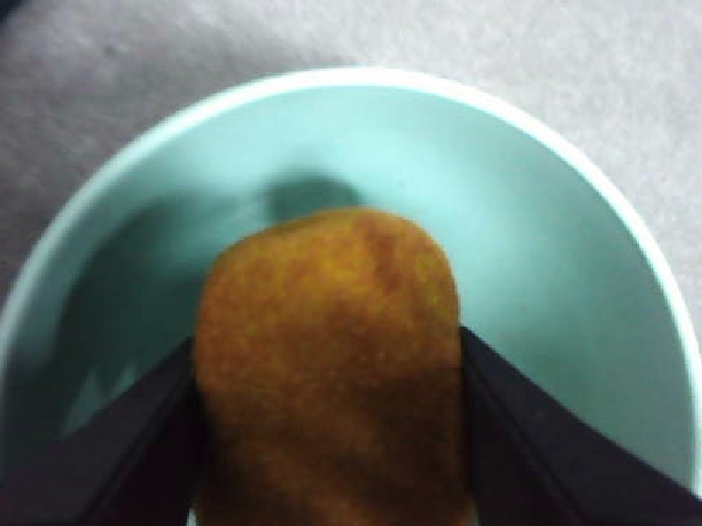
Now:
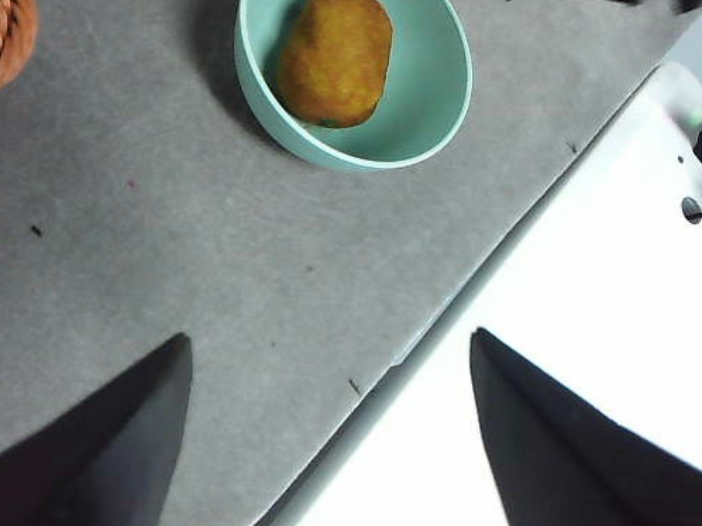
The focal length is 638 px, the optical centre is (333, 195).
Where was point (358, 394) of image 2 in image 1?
out of view
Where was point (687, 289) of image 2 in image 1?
out of view
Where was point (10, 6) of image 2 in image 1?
out of view
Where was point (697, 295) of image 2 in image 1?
out of view
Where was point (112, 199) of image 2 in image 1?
out of view
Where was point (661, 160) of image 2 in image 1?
out of view
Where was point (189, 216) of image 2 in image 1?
out of view
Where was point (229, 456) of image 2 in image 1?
out of view
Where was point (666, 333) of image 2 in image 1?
out of view
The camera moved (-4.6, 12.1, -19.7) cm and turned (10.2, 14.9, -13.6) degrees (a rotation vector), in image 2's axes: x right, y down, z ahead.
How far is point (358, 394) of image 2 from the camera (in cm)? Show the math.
In image 1: out of view, so can't triangulate
Depth by eye ≈ 30.7 cm
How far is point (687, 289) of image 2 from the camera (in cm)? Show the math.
In image 1: out of view, so can't triangulate
Depth by eye ≈ 42.5 cm
